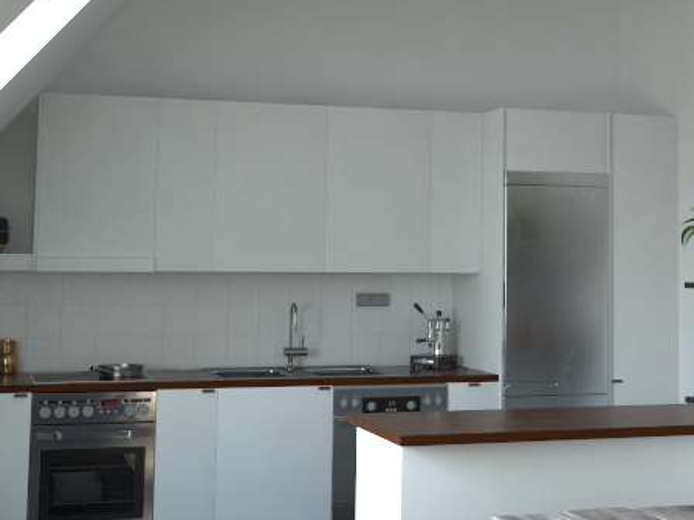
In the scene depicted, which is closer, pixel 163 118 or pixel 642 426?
pixel 642 426

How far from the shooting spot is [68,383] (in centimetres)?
695

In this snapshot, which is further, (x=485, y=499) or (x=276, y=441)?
(x=276, y=441)

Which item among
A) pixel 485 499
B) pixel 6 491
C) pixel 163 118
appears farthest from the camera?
pixel 163 118

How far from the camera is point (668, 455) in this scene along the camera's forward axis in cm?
519

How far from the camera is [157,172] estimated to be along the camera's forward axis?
7294 millimetres

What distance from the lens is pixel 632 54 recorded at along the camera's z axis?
8.27 meters

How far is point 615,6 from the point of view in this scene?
842cm

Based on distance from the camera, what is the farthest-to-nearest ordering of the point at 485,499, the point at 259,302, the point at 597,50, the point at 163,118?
the point at 597,50
the point at 259,302
the point at 163,118
the point at 485,499

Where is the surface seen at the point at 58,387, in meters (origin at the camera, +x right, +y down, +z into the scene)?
(-1.38, 0.60, 6.89)

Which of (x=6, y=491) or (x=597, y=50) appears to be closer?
(x=6, y=491)

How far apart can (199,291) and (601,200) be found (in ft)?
7.53

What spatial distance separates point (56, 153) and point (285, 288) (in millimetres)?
1535

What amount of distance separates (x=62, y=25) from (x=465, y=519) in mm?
2338

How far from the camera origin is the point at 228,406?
709cm

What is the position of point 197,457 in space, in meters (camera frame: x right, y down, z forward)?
(-0.73, 0.97, 7.05)

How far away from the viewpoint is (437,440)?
4.91 metres

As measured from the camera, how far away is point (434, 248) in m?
7.65

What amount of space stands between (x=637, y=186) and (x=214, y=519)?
2.89m

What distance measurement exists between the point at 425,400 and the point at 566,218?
125cm

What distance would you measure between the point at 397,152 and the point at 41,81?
2004mm

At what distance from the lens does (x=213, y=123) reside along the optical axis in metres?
7.34

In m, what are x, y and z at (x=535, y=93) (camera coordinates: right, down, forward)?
(1.15, -1.01, 8.29)
